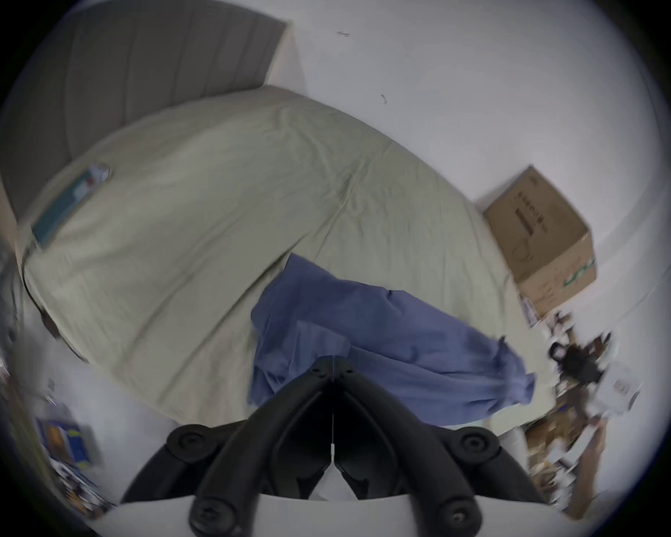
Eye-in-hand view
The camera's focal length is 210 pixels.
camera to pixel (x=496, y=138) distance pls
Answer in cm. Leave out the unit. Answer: 75.6
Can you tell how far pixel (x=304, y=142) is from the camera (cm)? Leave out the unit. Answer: 43.5
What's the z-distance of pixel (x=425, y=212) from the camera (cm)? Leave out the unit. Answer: 52.3
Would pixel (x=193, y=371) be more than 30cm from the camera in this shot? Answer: no
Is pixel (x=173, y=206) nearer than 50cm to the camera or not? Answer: yes
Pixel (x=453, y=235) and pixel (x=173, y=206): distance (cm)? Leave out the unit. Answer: 65.0
